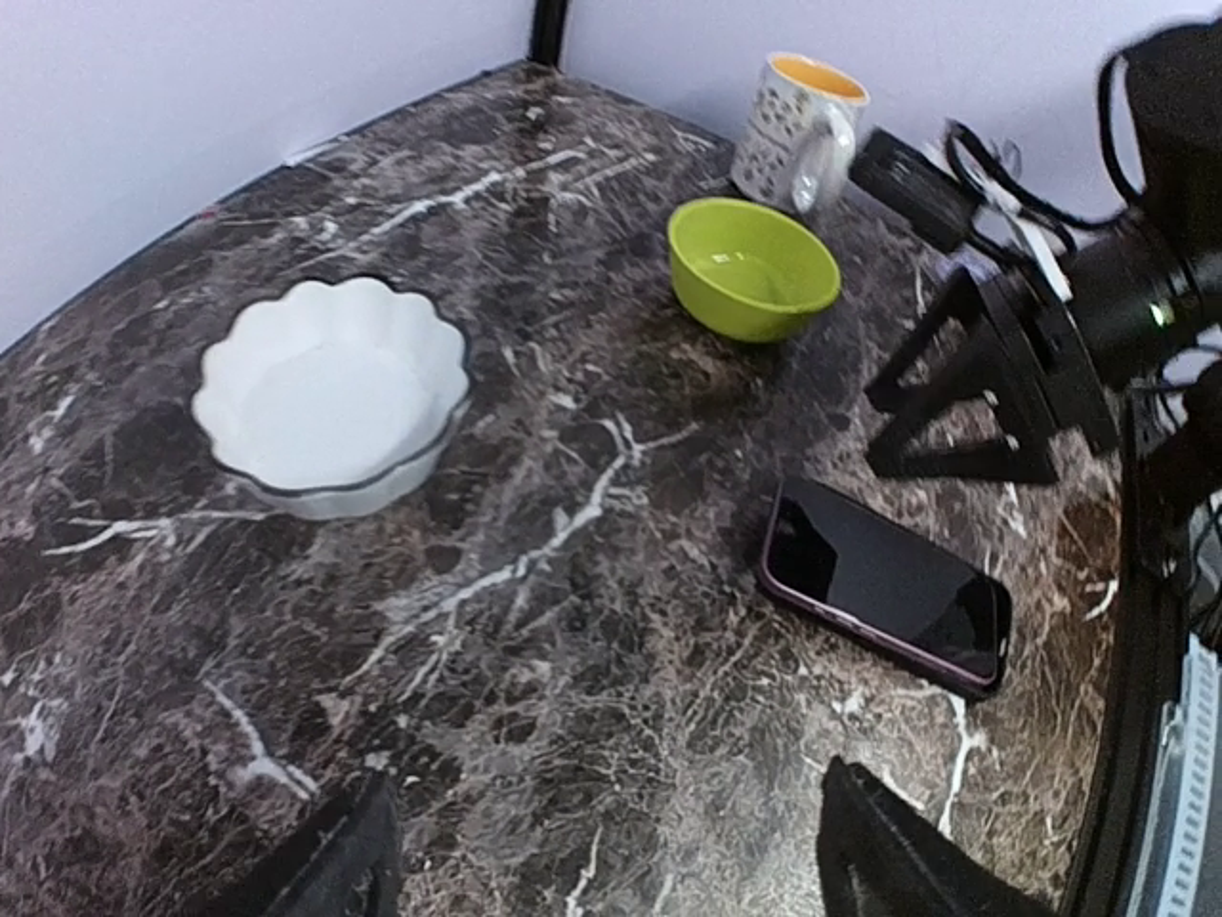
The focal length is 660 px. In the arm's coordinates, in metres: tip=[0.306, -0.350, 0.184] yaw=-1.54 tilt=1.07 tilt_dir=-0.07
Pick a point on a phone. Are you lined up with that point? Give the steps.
Phone: at (837, 562)
Spot straight below the gripper: (535, 855)
Offset right in the image: about 0.143 m
Offset up in the image: about 0.132 m
Image right, in the arm's axes = (cos(yaw), sin(yaw)) = (cos(-1.54), sin(-1.54)) = (0.031, -1.000)
Image up, in the arm's axes = (-sin(yaw), cos(yaw)) = (1.000, 0.031)
Move = offset right * image right + offset up * image up = 0.143 * (0.031, -1.000) + 0.132 * (1.000, 0.031) = (0.136, -0.139) m
New position = tip + move = (0.306, -0.350) + (0.136, -0.139) = (0.442, -0.489) m
Distance to move = sqrt(0.136^2 + (-0.139)^2) = 0.194 m
Lined up (within 0.02 m)? 0.194 >= 0.02, so no
